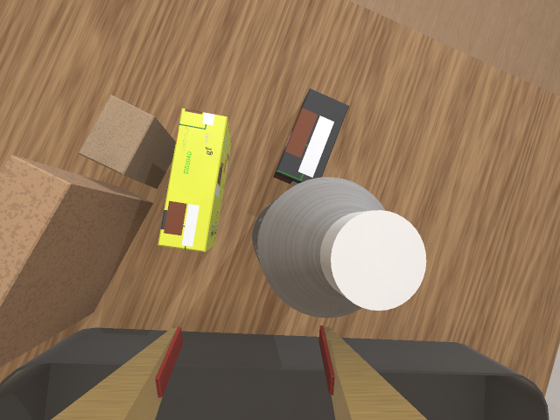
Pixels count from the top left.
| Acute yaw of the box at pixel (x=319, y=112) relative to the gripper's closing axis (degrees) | 68 |
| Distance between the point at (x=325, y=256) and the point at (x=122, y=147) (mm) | 151 |
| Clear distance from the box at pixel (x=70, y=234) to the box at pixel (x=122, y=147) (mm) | 11 |
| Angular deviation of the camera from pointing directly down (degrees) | 7 |
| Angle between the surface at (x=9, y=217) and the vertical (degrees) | 90 |
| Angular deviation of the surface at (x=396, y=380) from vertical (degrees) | 90 |
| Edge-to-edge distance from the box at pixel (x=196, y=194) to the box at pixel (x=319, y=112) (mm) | 40 |
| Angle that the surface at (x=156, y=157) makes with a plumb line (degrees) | 0 |
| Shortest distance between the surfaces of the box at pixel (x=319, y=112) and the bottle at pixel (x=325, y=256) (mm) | 9 |
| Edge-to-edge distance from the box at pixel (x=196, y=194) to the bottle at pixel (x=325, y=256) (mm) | 30 |
